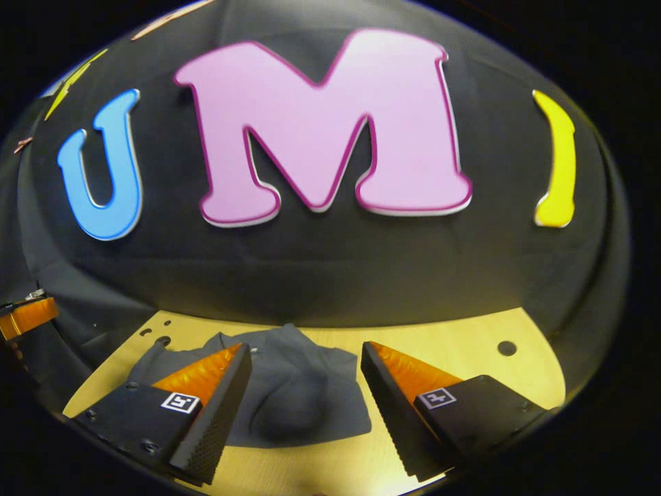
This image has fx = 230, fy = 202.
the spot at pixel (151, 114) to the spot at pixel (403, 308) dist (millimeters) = 577
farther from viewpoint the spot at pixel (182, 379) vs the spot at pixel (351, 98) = spot at pixel (351, 98)
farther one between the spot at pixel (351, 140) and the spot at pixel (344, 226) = spot at pixel (344, 226)
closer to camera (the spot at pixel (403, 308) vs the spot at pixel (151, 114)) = spot at pixel (151, 114)
